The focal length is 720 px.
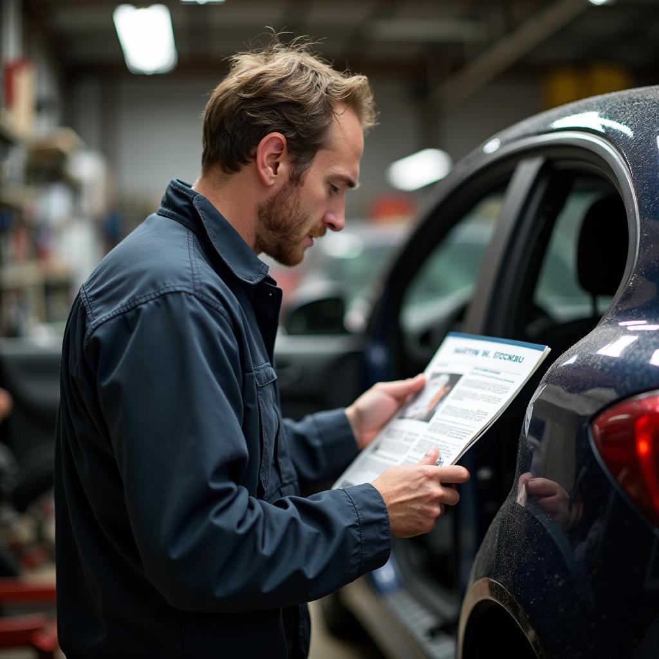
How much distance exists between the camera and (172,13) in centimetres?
868

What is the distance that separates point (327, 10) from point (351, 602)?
8.01 metres

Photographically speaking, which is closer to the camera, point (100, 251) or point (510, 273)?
point (510, 273)

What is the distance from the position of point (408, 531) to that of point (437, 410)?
0.96ft

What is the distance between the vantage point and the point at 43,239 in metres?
6.89

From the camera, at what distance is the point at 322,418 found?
1.64 m

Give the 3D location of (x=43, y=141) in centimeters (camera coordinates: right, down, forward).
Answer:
(-253, -166, 640)

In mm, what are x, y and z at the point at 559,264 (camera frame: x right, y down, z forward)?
(1002, -282, 3156)

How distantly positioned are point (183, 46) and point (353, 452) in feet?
32.2

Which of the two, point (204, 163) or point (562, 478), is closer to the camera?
point (562, 478)

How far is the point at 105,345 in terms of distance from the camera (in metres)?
1.01

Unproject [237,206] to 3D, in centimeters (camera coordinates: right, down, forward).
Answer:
(-16, -21, 126)

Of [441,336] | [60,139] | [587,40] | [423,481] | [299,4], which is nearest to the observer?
[423,481]

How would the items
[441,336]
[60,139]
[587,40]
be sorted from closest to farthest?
[441,336]
[60,139]
[587,40]

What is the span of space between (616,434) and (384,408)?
0.73 m

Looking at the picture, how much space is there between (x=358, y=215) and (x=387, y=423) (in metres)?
10.6

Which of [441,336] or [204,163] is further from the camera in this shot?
[441,336]

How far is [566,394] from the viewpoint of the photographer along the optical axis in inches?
39.3

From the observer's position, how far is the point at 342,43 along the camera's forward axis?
33.6 feet

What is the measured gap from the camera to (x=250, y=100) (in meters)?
1.25

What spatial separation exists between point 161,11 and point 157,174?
14.9ft

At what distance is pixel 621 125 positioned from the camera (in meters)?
1.20

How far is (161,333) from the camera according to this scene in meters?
0.99
